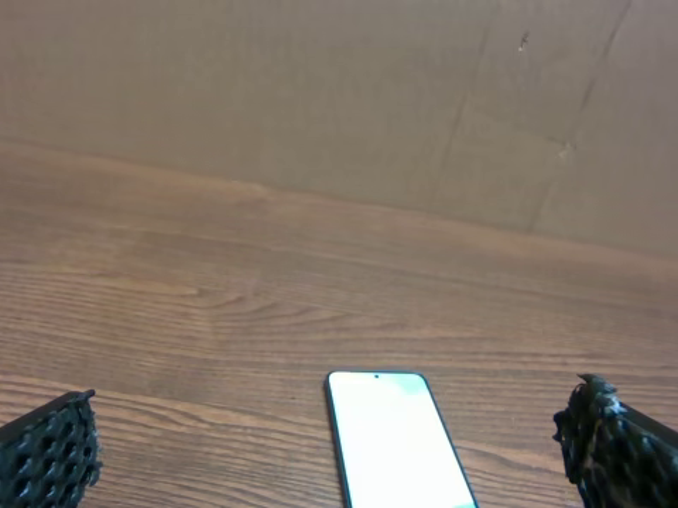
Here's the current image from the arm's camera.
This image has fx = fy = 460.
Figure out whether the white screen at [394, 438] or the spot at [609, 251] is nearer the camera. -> the white screen at [394, 438]
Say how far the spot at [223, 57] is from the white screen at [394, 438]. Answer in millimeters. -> roughly 460 millimeters
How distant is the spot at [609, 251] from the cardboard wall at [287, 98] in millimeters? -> roughly 475 millimeters
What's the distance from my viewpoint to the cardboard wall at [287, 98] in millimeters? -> roughly 560 millimeters
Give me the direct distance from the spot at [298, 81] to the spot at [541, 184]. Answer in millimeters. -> roughly 343 millimeters
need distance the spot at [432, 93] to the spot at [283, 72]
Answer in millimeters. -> roughly 183 millimeters
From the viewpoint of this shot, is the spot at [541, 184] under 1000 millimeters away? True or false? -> true
